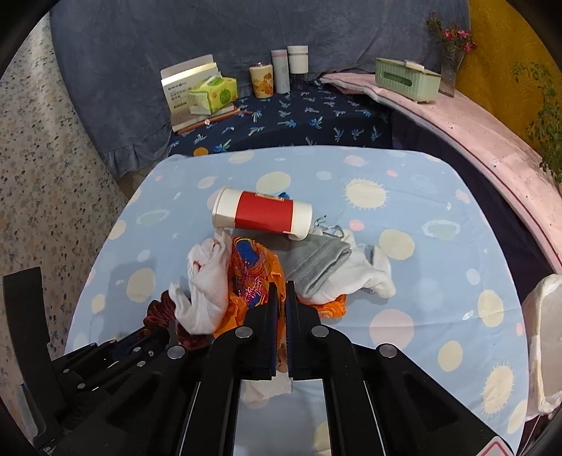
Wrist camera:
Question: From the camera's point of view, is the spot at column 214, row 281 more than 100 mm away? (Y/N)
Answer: Y

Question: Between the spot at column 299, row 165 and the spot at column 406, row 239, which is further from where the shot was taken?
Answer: the spot at column 299, row 165

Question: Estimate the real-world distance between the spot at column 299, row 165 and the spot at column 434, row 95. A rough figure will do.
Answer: 569 mm

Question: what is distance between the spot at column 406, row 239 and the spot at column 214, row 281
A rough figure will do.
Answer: 223 mm

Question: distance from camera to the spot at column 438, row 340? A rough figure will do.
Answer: 160 mm

